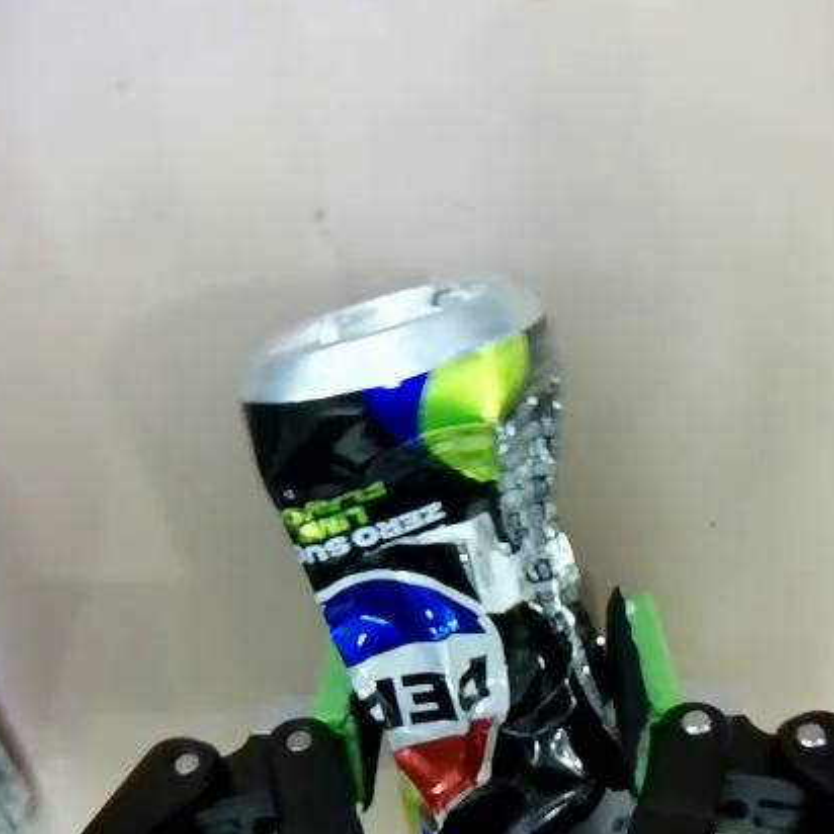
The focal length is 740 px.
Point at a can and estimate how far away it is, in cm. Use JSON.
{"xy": [403, 411], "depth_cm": 9.8}
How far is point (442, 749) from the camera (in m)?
0.11
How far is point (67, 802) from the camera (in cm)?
18.1
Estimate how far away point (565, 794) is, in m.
0.11
